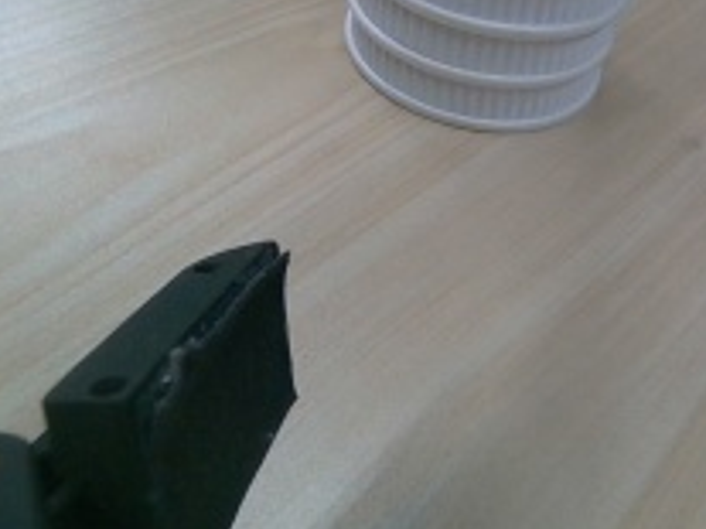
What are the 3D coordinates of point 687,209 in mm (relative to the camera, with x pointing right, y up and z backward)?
(89, 14, -185)

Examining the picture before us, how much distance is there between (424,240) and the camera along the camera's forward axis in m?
0.175

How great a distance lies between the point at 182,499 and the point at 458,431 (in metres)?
0.080

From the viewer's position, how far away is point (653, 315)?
0.163 meters

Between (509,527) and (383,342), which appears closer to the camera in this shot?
(509,527)

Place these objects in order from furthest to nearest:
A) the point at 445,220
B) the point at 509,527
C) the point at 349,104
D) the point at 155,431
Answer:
the point at 349,104, the point at 445,220, the point at 509,527, the point at 155,431

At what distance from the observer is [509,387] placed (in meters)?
0.150

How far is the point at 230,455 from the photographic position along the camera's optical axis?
8.4cm

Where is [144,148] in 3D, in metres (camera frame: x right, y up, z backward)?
(-0.049, 0.028, -0.189)

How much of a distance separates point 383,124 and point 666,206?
7.9cm

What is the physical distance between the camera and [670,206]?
186 mm

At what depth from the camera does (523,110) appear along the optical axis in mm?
195

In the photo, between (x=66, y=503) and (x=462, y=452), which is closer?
(x=66, y=503)

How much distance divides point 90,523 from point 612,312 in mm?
124

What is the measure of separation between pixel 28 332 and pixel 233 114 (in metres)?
0.074

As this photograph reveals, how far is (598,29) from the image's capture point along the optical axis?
0.599 feet

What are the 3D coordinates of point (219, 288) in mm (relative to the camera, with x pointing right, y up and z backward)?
(-14, -3, -86)

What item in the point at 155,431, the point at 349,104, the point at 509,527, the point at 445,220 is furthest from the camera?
the point at 349,104

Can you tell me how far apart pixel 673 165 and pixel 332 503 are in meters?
0.132

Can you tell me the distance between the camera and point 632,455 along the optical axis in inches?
5.55

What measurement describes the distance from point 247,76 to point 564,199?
0.093 meters

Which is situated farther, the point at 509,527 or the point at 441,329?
the point at 441,329

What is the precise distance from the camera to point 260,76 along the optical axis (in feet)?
0.687
